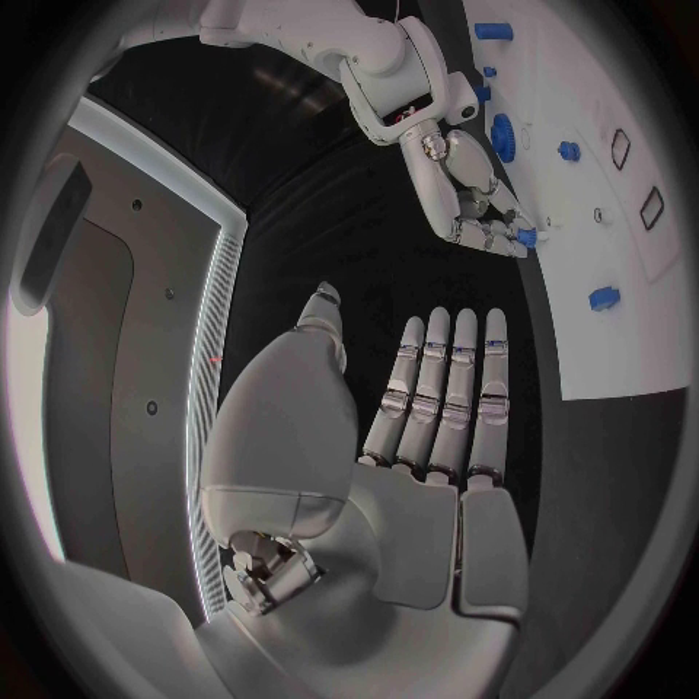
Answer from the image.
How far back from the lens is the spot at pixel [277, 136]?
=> approx. 94.3 cm
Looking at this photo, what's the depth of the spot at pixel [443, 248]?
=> approx. 59.8 cm
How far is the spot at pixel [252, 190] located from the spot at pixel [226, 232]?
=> approx. 34.2 cm
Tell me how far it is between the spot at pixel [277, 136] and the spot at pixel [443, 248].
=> approx. 121.0 cm
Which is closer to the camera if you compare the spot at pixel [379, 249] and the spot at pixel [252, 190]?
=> the spot at pixel [379, 249]
